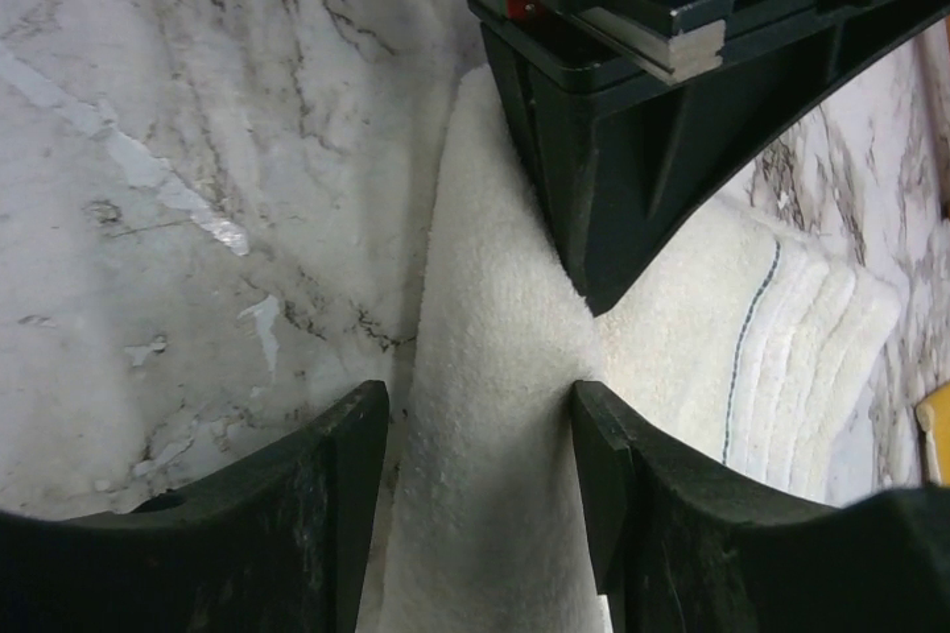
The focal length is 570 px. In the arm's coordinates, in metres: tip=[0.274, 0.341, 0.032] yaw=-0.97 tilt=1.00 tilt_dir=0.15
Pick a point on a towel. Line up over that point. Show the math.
Towel: at (738, 342)
Going straight down, the gripper lands at: (480, 390)
Gap right in the picture ≈ 0.114 m
Gap up in the picture ≈ 0.009 m
Picture right, in the arm's axes = (cos(yaw), sin(yaw)) = (cos(-0.97), sin(-0.97)) = (0.565, -0.825)
Picture up, in the arm's axes = (-sin(yaw), cos(yaw)) = (0.825, 0.565)
Move = gap right * picture right + gap up * picture up = 0.114 * (0.565, -0.825) + 0.009 * (0.825, 0.565) = (0.072, -0.089) m
Goal = tip + move = (0.274, 0.341) + (0.072, -0.089) = (0.346, 0.252) m
Distance to move = sqrt(0.072^2 + (-0.089)^2) = 0.114 m
Already lined up (within 0.02 m)? 0.114 >= 0.02, so no
